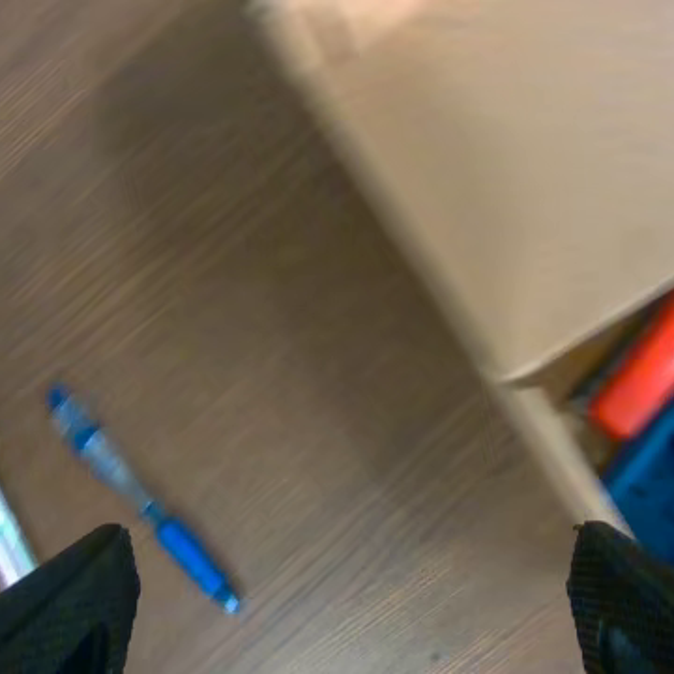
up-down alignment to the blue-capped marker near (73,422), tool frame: down: 0.102 m
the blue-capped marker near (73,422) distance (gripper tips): 0.258 m
